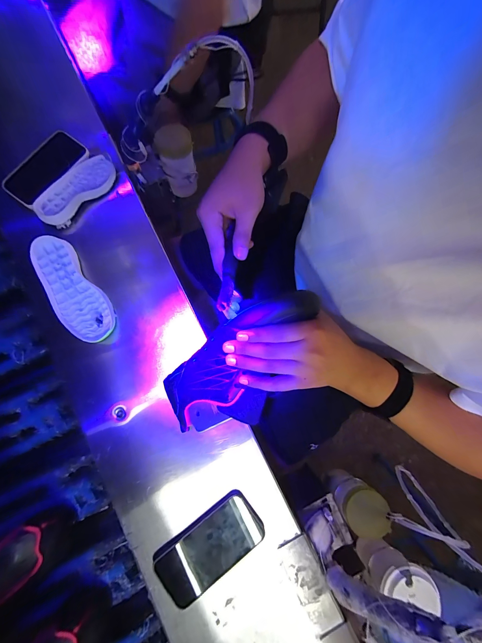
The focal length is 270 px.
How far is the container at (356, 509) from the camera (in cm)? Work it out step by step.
Edges: (341, 469), (380, 539)
Real size ≈ 15.1 cm
Size in the image = √((380 - 341)² + (539 - 469)²) = 80 px
Distance from the camera = focal length · real size / size in the image = 270 · 15.1 / 80 = 51.0 cm
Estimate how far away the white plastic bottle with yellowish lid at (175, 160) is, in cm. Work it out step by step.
Edges: (168, 124), (183, 197)
Real size ≈ 17.2 cm
Size in the image = √((183 - 168)² + (197 - 124)²) = 75 px
Distance from the camera = focal length · real size / size in the image = 270 · 17.2 / 75 = 61.9 cm
